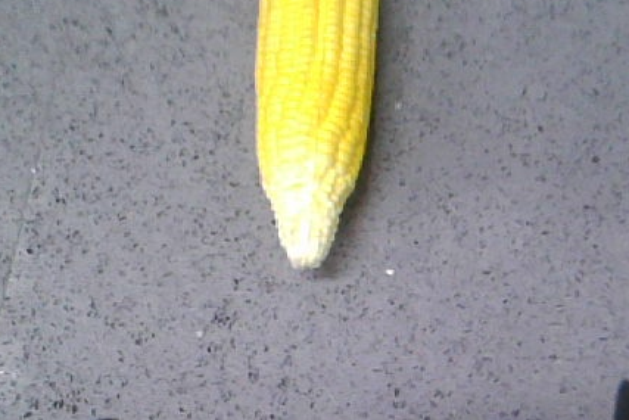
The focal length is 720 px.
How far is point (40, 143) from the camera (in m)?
0.313
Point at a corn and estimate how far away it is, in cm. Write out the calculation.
Location: (317, 33)
Edge pixels: (257, 94), (370, 101)
Size in pixels = √((370 - 257)² + (101 - 94)²) = 113 px
Physical size ≈ 4.4 cm
Distance = focal length × physical size / size in pixels = 720 × 4.4 / 113 = 28.0 cm
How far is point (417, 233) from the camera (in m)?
0.294
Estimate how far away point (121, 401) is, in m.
0.263
